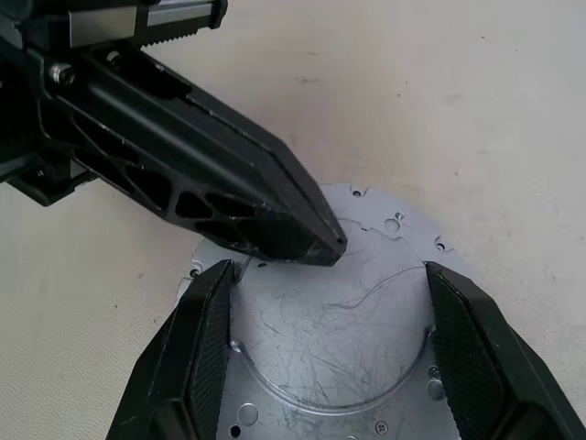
The point at <108, 82> sits 0.08 m from the camera.
The distance from the camera to the point at <488, 210> is 0.15 m.
The point at <492, 209> lies at roughly 0.15 m from the camera.
The distance of the point at <396, 172> from the point at <108, 82> is about 0.12 m.
Between the point at <232, 278> and the point at <396, 172>, the nearer to the camera turns out to be the point at <232, 278>.
